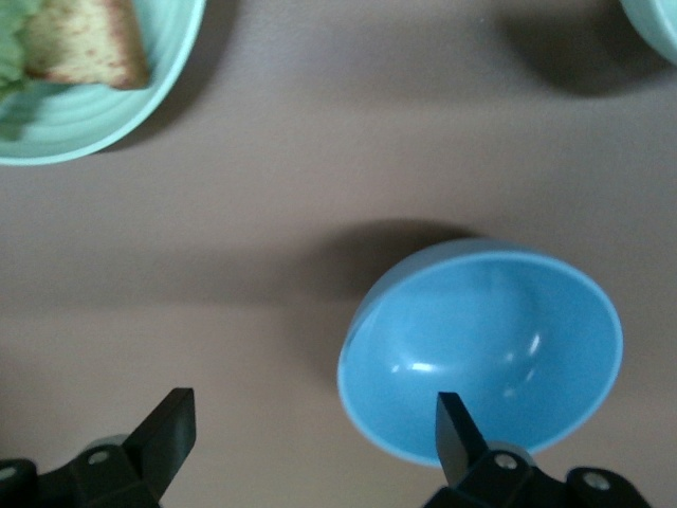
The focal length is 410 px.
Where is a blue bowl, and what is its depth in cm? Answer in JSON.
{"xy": [481, 349], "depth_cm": 24.6}
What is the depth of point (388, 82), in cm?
18.9
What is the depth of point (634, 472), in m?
0.310
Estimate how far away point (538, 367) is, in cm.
23.2
